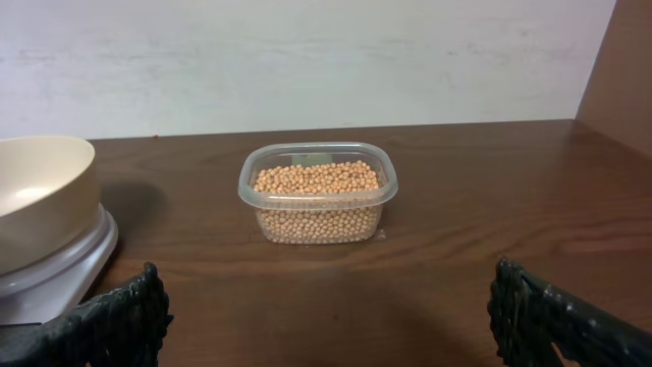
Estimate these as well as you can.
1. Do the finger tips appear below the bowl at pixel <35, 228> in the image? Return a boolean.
true
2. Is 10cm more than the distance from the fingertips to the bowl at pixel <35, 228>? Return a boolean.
false
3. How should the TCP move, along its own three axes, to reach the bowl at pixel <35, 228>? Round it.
left 23cm / down 7cm / forward 14cm
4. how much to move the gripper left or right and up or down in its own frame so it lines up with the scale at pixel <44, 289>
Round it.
left 24cm / down 13cm
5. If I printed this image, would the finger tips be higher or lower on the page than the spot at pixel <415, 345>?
higher
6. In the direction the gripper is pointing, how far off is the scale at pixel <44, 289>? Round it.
14cm
